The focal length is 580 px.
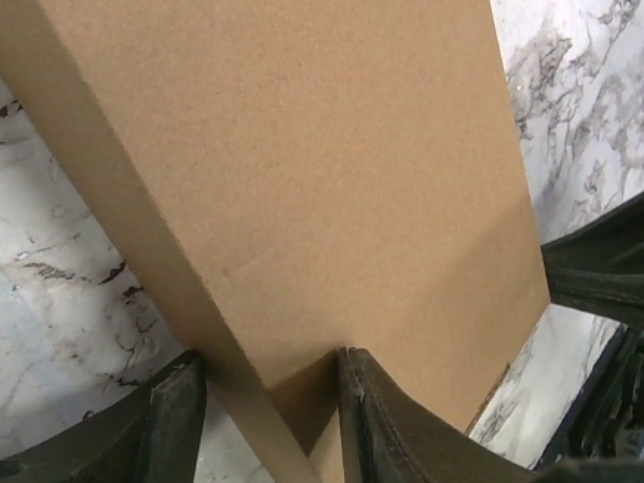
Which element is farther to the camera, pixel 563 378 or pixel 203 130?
pixel 563 378

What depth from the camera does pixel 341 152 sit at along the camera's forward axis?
5.45 inches

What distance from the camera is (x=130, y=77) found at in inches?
3.91

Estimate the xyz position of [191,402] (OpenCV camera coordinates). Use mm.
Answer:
(-28, 35, 121)

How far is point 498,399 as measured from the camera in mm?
285

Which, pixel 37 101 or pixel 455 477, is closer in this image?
pixel 455 477

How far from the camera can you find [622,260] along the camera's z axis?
0.235 metres

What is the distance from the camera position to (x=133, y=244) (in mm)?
123

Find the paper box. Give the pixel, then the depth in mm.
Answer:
(306, 121), 129 mm

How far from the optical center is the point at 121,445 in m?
0.082

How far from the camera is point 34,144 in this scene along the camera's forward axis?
4.60 inches

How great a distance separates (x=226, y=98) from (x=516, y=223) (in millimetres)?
129

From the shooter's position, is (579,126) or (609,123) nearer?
(579,126)

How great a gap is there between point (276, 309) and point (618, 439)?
37.4 centimetres

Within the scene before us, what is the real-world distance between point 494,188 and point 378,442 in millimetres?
128

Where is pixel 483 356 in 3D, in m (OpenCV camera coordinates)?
(0.056, 0.040, 0.199)

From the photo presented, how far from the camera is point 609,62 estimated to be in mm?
352
